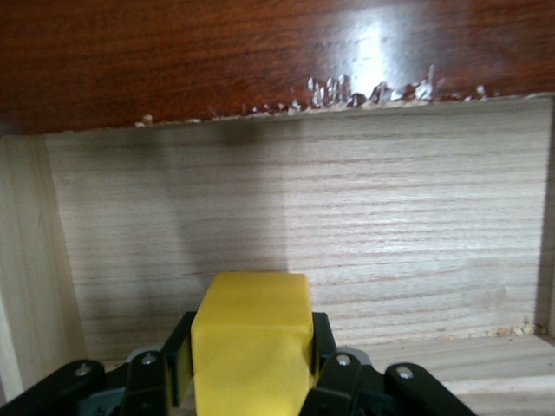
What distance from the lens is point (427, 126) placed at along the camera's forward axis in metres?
0.191

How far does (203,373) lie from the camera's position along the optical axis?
0.439ft

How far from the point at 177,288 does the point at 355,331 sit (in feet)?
0.381

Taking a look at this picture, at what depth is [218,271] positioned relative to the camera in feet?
0.677

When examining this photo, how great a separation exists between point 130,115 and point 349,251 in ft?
0.473

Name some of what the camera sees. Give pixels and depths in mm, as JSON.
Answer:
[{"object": "yellow block", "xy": [251, 342], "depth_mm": 131}]

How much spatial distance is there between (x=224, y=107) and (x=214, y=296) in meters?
0.086

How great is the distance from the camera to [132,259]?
204 millimetres

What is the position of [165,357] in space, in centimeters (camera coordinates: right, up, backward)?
(-4.0, -5.2, -11.7)

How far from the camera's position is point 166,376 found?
107 mm

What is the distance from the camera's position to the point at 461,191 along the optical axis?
198mm

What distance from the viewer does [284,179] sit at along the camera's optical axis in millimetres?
196

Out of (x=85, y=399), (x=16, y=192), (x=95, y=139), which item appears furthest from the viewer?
(x=95, y=139)

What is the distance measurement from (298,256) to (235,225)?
1.68 inches

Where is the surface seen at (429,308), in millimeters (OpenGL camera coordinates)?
(95, -63, -212)

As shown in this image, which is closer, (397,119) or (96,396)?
(96,396)

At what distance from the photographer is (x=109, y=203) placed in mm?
198

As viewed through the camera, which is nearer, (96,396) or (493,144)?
(96,396)
